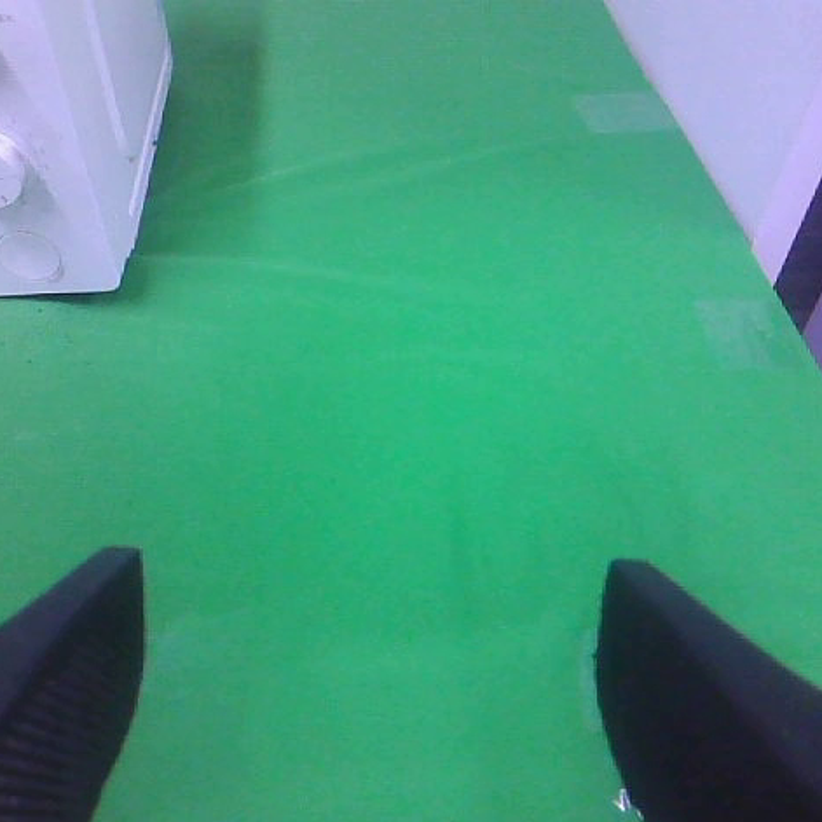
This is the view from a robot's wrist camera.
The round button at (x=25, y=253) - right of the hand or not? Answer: no
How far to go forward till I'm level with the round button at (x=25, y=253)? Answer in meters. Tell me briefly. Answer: The gripper's remaining advance to be level with the round button at (x=25, y=253) is 0.390 m.
